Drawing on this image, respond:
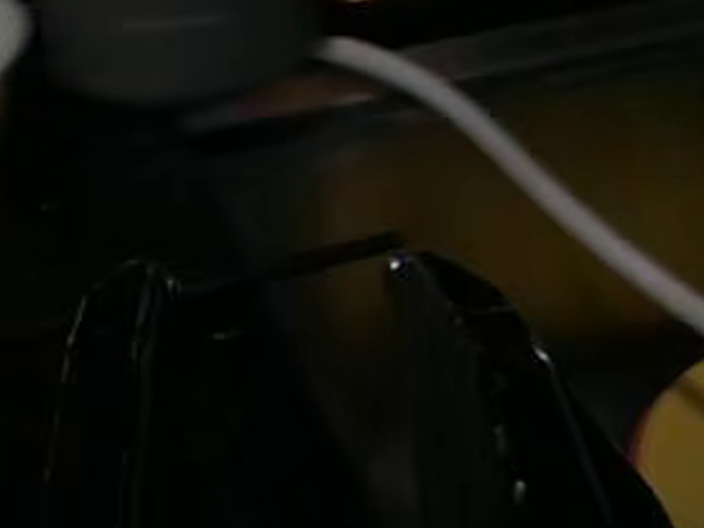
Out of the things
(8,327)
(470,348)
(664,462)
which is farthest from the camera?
(664,462)

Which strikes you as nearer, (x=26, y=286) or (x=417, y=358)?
(x=417, y=358)

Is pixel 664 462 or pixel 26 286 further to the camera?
pixel 664 462

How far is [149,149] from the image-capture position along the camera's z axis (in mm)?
340

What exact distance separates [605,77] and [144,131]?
0.197 metres

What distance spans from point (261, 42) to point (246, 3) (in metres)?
0.017

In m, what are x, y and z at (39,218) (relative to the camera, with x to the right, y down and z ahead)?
(-0.094, -0.014, 0.306)

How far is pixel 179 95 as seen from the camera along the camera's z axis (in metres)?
0.358

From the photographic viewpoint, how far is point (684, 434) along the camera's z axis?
47.8 cm

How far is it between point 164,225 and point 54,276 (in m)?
0.037

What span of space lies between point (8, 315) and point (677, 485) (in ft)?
0.999

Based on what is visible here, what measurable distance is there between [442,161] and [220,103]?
0.099 m

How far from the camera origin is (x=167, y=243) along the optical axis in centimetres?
29.2

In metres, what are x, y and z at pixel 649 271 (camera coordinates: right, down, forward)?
(0.112, 0.002, 0.415)

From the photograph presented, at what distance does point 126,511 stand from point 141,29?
0.293 metres

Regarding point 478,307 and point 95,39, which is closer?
point 478,307

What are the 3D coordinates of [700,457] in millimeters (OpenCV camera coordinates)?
(145, 81, 472)

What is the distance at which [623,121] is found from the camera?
448 mm

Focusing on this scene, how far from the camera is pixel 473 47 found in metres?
0.422

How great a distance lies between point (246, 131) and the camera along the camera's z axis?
1.276 ft

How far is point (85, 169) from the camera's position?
12.99 inches

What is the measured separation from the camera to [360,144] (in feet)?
1.334

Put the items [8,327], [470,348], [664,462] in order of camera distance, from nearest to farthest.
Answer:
1. [470,348]
2. [8,327]
3. [664,462]
